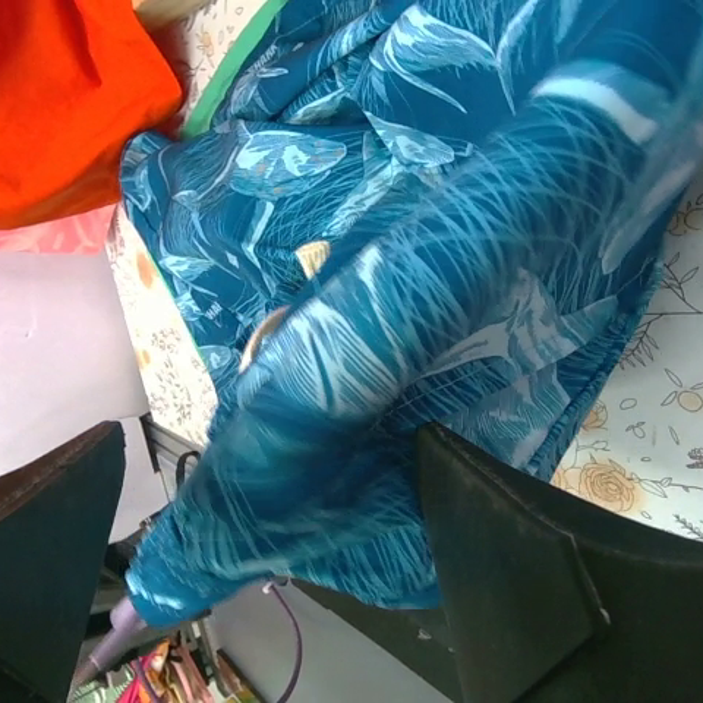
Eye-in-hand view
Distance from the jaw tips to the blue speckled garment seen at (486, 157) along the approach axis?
about 30 mm

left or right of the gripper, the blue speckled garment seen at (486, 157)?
right

